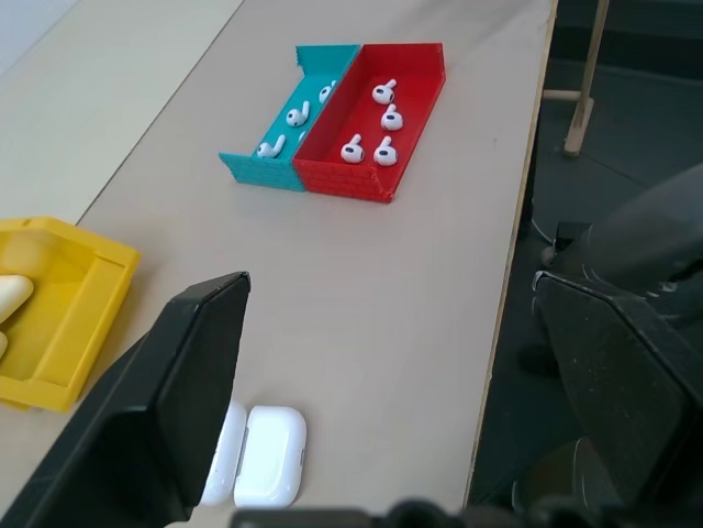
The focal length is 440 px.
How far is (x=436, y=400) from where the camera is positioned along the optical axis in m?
0.231

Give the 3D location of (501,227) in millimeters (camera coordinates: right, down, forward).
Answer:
(97, -26, 276)

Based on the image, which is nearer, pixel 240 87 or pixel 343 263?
pixel 343 263

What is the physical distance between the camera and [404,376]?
24.2 cm

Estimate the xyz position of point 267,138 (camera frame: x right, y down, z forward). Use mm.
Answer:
(-74, -116, 387)

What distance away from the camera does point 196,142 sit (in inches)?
16.41

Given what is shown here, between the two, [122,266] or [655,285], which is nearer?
[122,266]

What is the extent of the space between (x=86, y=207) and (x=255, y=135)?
17.6 cm

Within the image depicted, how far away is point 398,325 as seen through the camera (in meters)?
0.260

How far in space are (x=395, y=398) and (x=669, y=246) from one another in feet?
1.050

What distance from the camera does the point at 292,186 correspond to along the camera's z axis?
0.340m

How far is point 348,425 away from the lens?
0.773 ft

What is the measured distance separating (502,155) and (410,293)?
12.5 cm

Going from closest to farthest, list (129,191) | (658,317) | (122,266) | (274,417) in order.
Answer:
(658,317) < (274,417) < (122,266) < (129,191)

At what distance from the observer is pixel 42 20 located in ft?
2.237

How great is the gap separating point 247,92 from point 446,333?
33.0 centimetres

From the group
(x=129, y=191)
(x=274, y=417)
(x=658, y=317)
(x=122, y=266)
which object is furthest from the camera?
(x=129, y=191)

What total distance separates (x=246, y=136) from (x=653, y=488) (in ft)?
1.291

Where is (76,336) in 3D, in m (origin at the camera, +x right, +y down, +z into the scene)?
(-0.178, 0.045, 0.279)

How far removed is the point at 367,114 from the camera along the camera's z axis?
36.7 cm

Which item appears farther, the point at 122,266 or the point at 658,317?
the point at 122,266

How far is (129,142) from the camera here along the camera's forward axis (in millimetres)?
450
